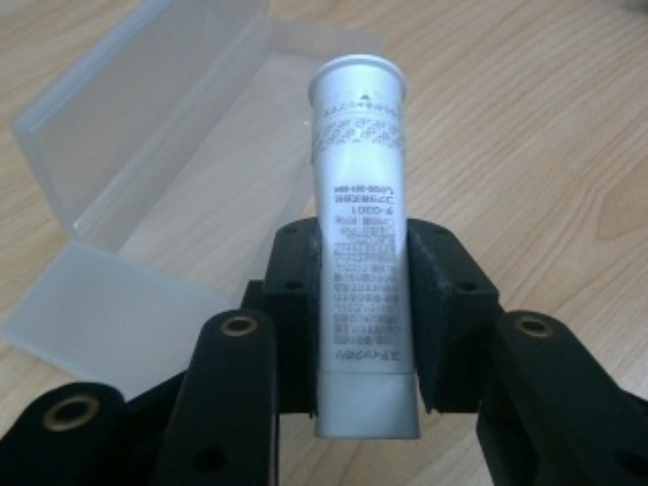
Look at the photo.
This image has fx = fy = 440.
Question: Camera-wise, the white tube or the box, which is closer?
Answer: The white tube.

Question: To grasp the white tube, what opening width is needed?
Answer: 1.8 cm.

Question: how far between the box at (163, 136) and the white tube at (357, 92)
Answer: 12.4 cm.

